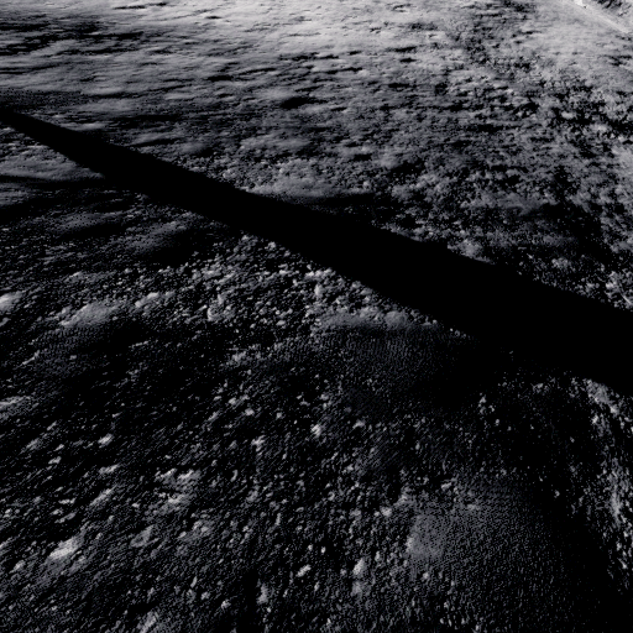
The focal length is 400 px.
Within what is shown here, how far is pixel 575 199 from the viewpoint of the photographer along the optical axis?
319 inches

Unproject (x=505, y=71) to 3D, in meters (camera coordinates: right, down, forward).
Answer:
(9.97, -12.99, 19.33)

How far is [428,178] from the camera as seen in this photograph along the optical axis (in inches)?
317

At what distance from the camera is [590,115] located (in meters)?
16.0

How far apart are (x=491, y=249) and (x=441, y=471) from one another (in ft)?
14.3

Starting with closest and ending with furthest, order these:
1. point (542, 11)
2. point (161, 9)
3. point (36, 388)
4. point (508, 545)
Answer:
point (508, 545) → point (36, 388) → point (161, 9) → point (542, 11)

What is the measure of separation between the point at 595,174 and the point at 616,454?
33.4ft

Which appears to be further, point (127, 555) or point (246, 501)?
point (246, 501)

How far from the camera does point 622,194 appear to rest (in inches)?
348

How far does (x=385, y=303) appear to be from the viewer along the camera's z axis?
4006 millimetres

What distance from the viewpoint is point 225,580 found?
1667 mm

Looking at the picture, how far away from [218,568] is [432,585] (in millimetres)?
886

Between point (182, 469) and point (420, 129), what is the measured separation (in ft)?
38.0

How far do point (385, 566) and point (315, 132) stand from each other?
9510 millimetres

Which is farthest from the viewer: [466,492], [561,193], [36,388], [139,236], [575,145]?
[575,145]

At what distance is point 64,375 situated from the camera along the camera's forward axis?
8.54 ft

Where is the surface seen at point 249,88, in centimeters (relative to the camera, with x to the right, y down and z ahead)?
(-214, -738, 1236)

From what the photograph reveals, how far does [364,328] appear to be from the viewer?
361cm

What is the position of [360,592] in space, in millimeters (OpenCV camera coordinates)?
(184, 1100, 1672)

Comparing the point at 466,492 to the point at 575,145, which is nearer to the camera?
the point at 466,492

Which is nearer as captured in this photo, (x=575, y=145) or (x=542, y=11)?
(x=575, y=145)

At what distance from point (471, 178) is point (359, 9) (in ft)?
72.5

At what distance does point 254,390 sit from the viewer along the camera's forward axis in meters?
2.69
